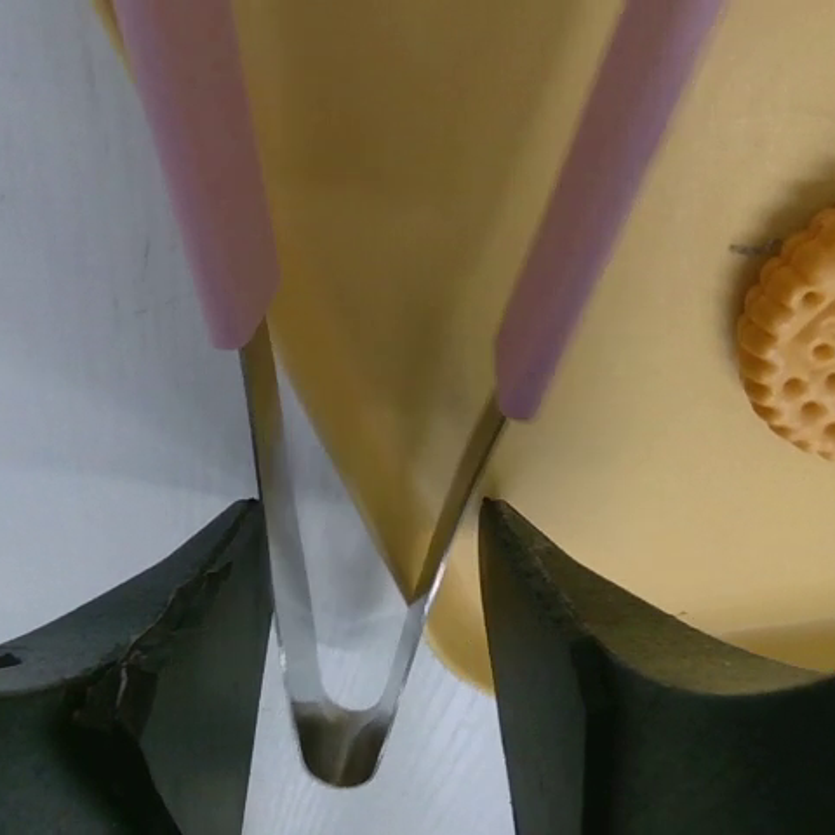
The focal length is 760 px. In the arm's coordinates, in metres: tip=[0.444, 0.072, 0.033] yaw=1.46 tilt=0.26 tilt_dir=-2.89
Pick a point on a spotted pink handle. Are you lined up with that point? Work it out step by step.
Spotted pink handle: at (653, 42)
Where the gripper would land: (378, 515)
Offset right in the picture ≈ 0.036 m
Offset up in the picture ≈ 0.085 m
Picture right, in the arm's axes = (cos(yaw), sin(yaw)) = (cos(1.46), sin(1.46)) = (0.111, 0.994)
Picture up, in the arm's axes = (-sin(yaw), cos(yaw)) = (-0.994, 0.111)
Move = offset right × picture right + offset up × picture up = 0.036 × (0.111, 0.994) + 0.085 × (-0.994, 0.111) = (-0.080, 0.045) m
Goal = tip + move = (0.444, 0.072) + (-0.080, 0.045) = (0.364, 0.117) m
Length of the move = √((-0.080)² + 0.045²) = 0.092 m
Lined up (within 0.02 m)? 0.092 ≥ 0.02, so no
